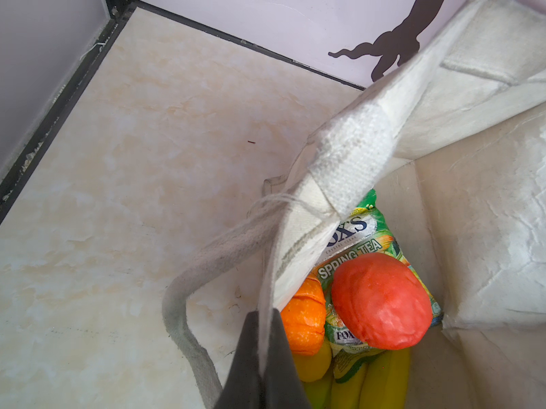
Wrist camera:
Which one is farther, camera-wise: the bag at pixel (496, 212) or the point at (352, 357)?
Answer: the point at (352, 357)
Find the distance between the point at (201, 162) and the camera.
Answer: 353 mm
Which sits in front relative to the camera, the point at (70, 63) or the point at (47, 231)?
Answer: the point at (47, 231)
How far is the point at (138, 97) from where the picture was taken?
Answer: 356 mm
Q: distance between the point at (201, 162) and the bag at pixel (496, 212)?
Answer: 341 mm
